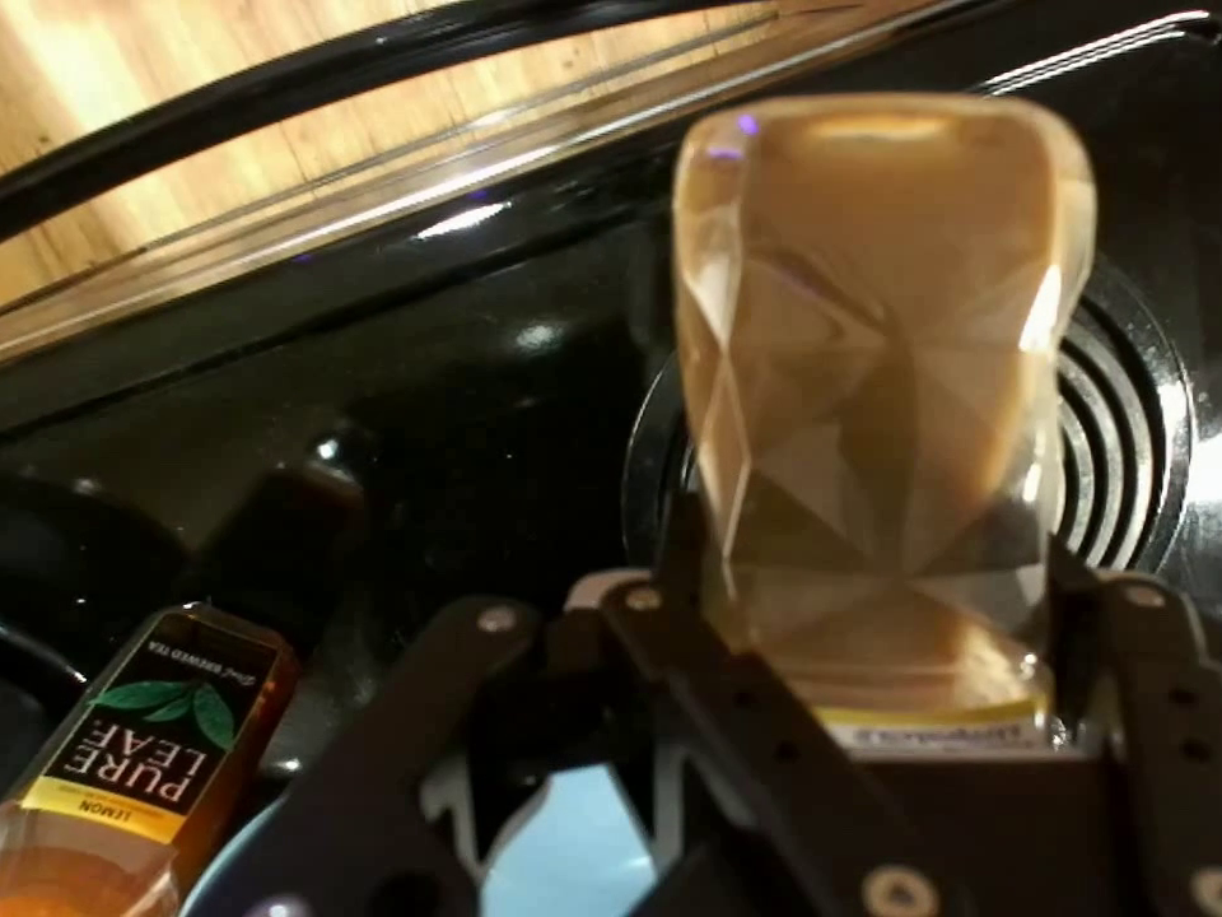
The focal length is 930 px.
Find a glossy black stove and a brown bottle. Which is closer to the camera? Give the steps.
Glossy black stove: at (469, 341), depth ~ 35.1 cm
Brown bottle: at (101, 836), depth ~ 28.5 cm
Depths: 28.5 < 35.1
Closer to the camera: brown bottle
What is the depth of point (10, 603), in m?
0.389
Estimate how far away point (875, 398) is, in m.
0.132
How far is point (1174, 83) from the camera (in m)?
0.329
